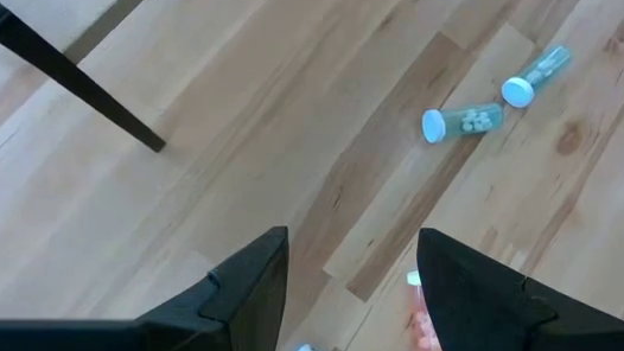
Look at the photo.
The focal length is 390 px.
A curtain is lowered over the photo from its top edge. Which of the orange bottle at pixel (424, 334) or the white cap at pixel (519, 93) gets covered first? the white cap
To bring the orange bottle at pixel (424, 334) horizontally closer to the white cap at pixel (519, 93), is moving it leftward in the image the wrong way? yes
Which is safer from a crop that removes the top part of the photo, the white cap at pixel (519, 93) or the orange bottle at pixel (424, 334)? the orange bottle
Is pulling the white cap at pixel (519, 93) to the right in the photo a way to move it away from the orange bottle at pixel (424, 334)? yes
